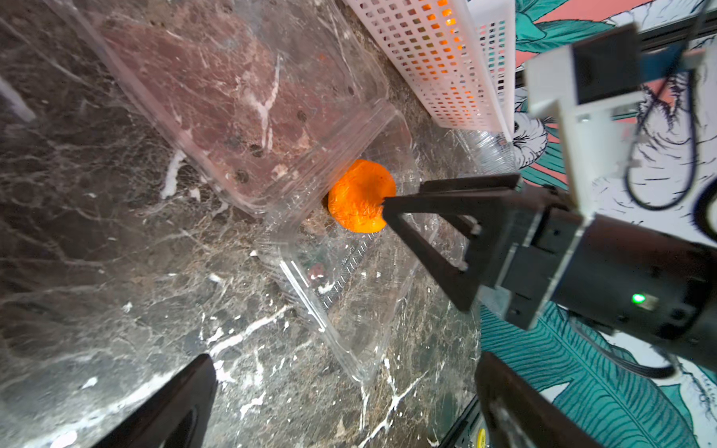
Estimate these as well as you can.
quick check: point (x=558, y=65) or point (x=123, y=122) closer to cam?
point (x=123, y=122)
Tell me whether point (x=496, y=292) is closer to the camera than point (x=527, y=442). Answer yes or no.
no
If I'm looking through this camera, how far away is point (x=81, y=406)?
11.2 cm
I want to know how far point (x=544, y=231) is from the camera.
14.0 cm
